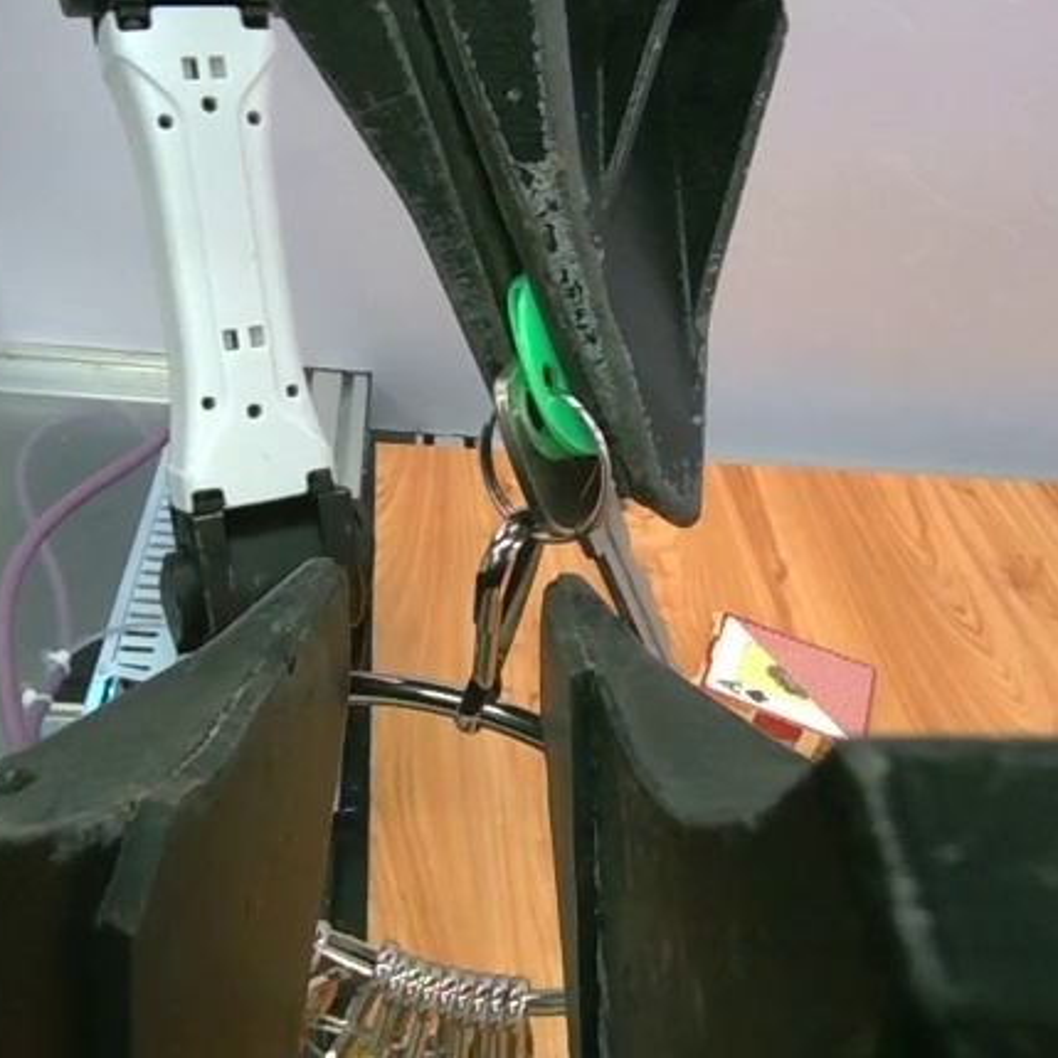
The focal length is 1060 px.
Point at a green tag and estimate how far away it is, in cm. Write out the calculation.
Location: (538, 385)
Edges: (506, 308), (572, 457)
Span in pixels = sqrt((572 - 506)**2 + (457 - 308)**2) = 163 px
Real span ~ 1.8 cm
Depth = focal length * real span / span in pixels = 1060 * 1.8 / 163 = 11.7 cm
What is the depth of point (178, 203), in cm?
40.9
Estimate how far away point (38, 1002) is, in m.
0.054
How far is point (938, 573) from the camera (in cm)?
69.3
